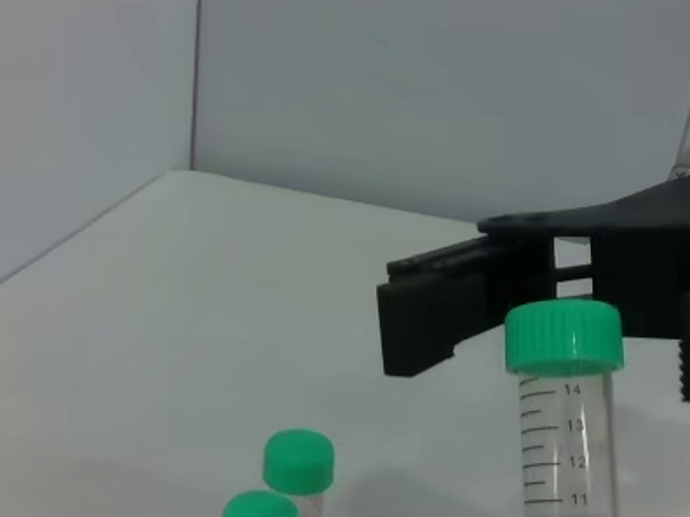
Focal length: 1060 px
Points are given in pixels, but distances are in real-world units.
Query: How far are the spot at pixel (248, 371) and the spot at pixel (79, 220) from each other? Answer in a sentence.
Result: The distance from the spot at pixel (248, 371) to the spot at pixel (79, 220) is 21.1 centimetres.
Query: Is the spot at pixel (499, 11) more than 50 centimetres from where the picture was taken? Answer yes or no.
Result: yes
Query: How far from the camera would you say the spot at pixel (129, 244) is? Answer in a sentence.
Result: Seen from the camera, the spot at pixel (129, 244) lies at a depth of 72.5 centimetres.
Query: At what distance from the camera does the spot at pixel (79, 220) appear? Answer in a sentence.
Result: Measured from the camera, the spot at pixel (79, 220) is 72.6 centimetres away.
